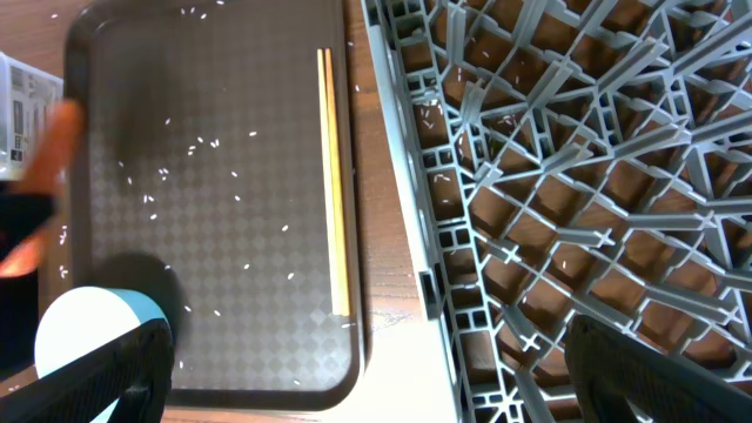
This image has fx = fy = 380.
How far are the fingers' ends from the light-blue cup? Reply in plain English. 34.9 cm.
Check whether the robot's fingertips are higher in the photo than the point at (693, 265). No.
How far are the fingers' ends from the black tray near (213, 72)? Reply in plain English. 36.1 cm.
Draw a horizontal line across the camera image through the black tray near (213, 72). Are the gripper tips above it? No.
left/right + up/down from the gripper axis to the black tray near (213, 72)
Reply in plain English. It's 15.8 cm left and 3.9 cm up in the gripper's frame.
